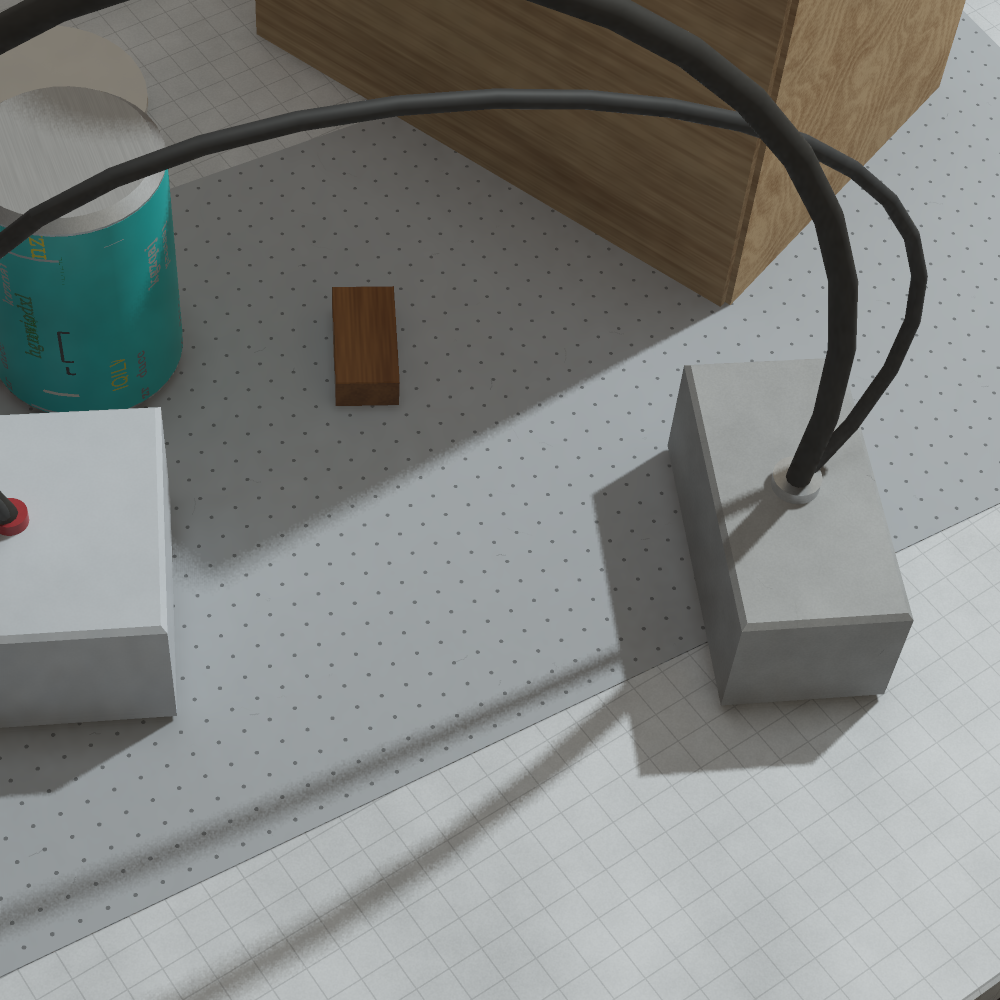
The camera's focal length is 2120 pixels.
I'd like the distance from the camera to the block at [365, 346]. Answer in inches. Leave out the unit.
=> 32.7
Please tell me the depth of the can at [87, 262] as seen from the camera. Answer in inches. Leave out the unit.
=> 29.4
I'd like the distance from the camera to point [698, 3]. Answer in inches. Leave out the unit.
=> 30.4
How far into the scene is point [26, 517], counting from the camera? Answer in inches. Leave out the unit.
=> 28.1
Point [407, 134] and point [796, 365]: which of them is farther from the lens?
=> point [407, 134]
